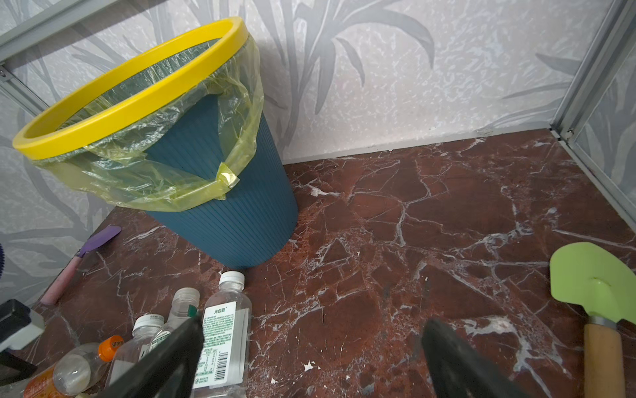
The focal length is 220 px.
Q1. In the actual world, the spot at [408, 37] is how far from the spot at [216, 252]? In cm, please.
A1. 47.7 cm

Q2. Pick the nearer of the spot at [150, 17] and the spot at [359, 315].
A2. the spot at [359, 315]

Q3. What is the direct line distance between the spot at [150, 17] and the spot at [458, 13]? In cm, please.
A3. 54.7 cm

